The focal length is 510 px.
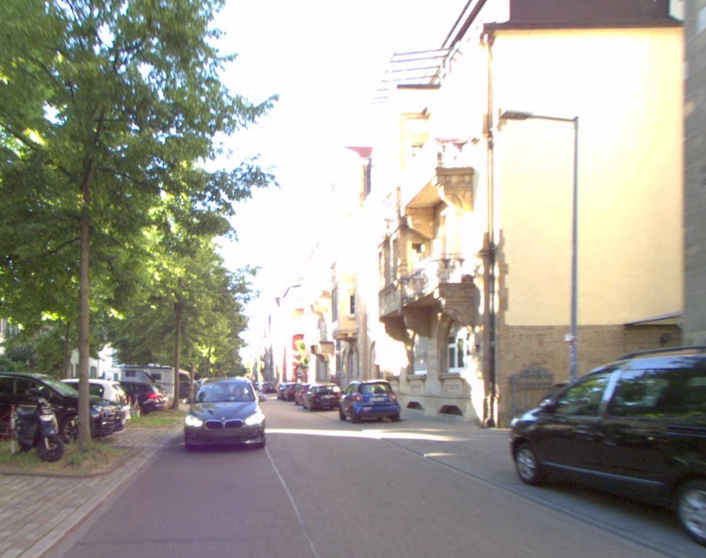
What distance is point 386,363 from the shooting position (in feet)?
90.1

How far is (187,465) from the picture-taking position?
9.08 meters

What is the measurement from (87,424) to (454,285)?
1274 centimetres

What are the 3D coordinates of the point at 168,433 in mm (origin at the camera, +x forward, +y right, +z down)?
(14296, -5576, 4564)

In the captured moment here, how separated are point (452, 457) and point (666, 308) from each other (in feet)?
32.3

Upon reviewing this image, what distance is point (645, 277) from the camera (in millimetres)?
17785

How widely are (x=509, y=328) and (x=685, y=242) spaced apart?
6640 mm

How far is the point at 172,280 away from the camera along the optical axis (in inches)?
806

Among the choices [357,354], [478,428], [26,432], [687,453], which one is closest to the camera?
[687,453]

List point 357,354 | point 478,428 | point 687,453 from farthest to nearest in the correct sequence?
point 357,354, point 478,428, point 687,453

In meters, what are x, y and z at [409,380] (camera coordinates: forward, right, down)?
(22.61, 2.24, 4.37)

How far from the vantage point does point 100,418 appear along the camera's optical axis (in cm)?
1034

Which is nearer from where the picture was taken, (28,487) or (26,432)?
(28,487)

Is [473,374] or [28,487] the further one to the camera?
[473,374]

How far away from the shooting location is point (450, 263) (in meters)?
20.4

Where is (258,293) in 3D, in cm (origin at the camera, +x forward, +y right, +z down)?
(2349, -441, 61)

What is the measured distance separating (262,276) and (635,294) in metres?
13.8

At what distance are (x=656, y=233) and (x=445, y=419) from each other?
8075mm

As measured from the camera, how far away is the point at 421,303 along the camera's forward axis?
1906cm

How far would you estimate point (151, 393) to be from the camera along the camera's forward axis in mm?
18936

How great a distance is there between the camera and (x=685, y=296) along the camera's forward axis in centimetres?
1019

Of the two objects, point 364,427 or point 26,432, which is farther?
point 364,427

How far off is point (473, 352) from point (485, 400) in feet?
5.37
